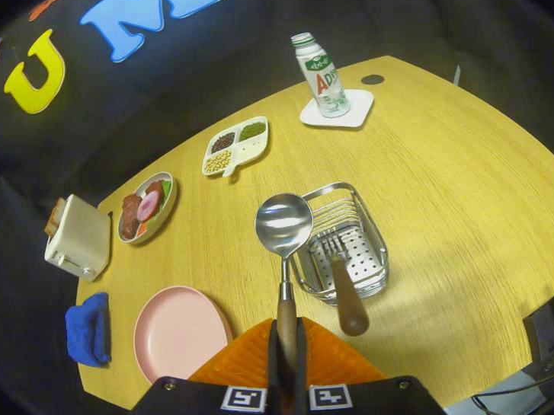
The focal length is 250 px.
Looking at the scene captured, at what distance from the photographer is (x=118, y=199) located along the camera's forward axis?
70.2 cm

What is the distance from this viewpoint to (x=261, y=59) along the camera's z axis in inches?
21.11

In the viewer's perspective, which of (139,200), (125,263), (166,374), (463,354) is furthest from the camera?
(139,200)

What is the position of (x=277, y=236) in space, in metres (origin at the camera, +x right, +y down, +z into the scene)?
(0.000, 0.021, 0.161)

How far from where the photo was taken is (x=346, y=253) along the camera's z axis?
269mm

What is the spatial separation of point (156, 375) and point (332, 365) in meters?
0.33

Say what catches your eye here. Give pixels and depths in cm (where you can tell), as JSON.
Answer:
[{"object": "white coaster", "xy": [359, 106], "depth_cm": 42.3}, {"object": "table", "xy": [481, 191], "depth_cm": 23.6}, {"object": "wire cutlery holder", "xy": [343, 244]}, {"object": "spoon", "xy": [284, 233], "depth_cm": 16.1}]

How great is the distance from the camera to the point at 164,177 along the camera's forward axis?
570 millimetres

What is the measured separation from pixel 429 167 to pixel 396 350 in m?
0.27

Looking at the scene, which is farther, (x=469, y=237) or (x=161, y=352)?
(x=161, y=352)

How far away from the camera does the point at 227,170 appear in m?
0.46

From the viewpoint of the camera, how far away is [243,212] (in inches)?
15.60

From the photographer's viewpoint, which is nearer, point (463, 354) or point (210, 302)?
point (463, 354)

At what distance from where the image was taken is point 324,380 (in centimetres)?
7.2

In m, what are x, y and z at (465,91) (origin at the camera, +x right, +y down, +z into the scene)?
(0.369, -0.279, 0.341)

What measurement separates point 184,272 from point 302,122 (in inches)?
15.64

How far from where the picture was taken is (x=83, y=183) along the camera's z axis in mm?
701

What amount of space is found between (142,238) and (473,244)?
0.55 meters
